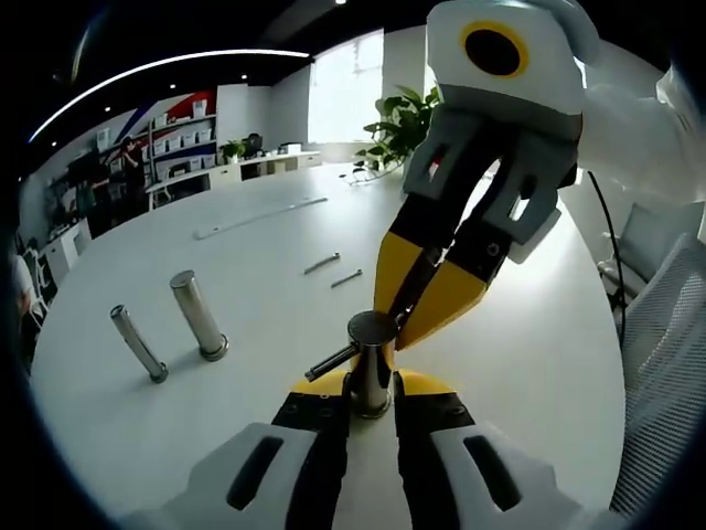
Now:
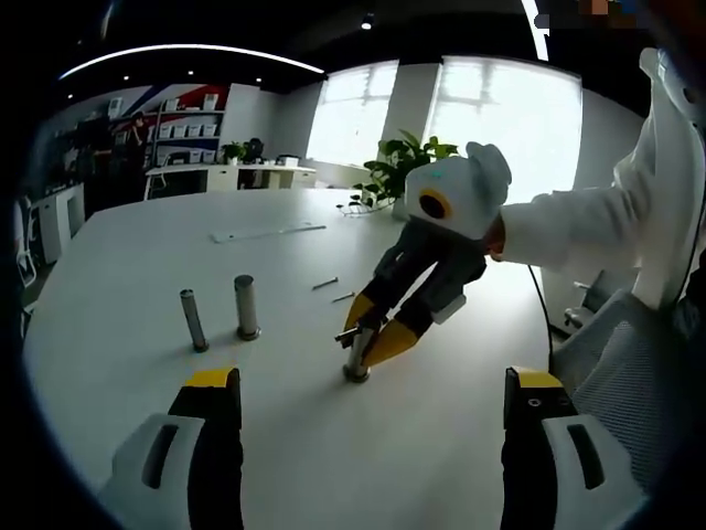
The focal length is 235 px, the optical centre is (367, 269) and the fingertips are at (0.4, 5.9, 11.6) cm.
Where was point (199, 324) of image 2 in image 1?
[145, 347]
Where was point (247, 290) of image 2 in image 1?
[189, 291]
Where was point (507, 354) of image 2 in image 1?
[566, 320]
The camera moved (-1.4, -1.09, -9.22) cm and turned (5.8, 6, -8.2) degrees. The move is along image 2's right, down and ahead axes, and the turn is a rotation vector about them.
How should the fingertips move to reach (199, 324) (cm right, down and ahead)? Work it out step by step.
Same point in image 1: (145, 347)
Lens distortion: too large to triangulate
Depth by eye ≈ 16.7 cm
Right of the camera ≈ -15.2 cm
Down from the camera ≈ 4.9 cm
From the fingertips = (right, down, depth) - fingertips = (-15.2, 4.9, 16.7) - (0.4, 5.9, 11.6) = (-15.6, -1.0, 5.1) cm
Would the fingertips close on that exact spot? no
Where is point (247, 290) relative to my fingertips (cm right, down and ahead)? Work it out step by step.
Same point in image 1: (189, 291)
Lens distortion: too large to triangulate
Depth by eye ≈ 18.8 cm
Right of the camera ≈ -10.7 cm
Down from the camera ≈ 1.9 cm
From the fingertips = (right, down, depth) - fingertips = (-10.7, 1.9, 18.8) - (0.4, 5.9, 11.6) = (-11.1, -4.0, 7.2) cm
Would the fingertips close on that exact spot? no
